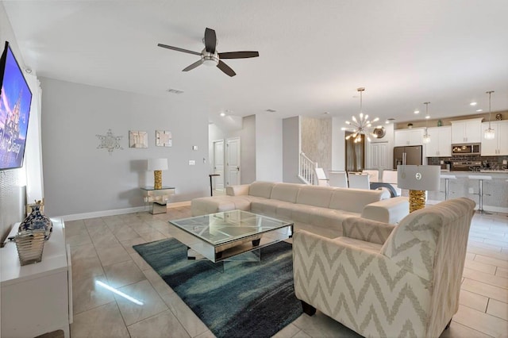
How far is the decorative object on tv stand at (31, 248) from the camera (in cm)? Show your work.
Endpoints: (29, 231), (29, 264)
True span ≈ 22.1 cm
Span in pixels = 264 − 231 = 33 px
Focal length ≈ 240 px
Depth = focal length × true span / span in pixels = 240 × 22.1 / 33 = 160.7 cm
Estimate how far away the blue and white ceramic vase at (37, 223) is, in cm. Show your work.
Endpoints: (36, 203), (30, 232)
True span ≈ 24.7 cm
Span in pixels = √((36 − 30)² + (232 − 203)²) = 30 px
Depth = focal length × true span / span in pixels = 240 × 24.7 / 30 = 197.6 cm
